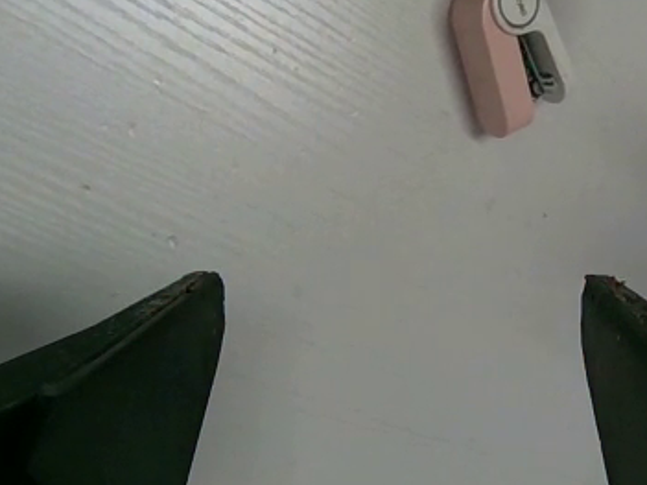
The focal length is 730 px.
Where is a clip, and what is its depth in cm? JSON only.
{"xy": [509, 45], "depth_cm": 29.7}
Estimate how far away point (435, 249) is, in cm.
32.3
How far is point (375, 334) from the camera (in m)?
0.312
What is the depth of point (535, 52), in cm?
31.2
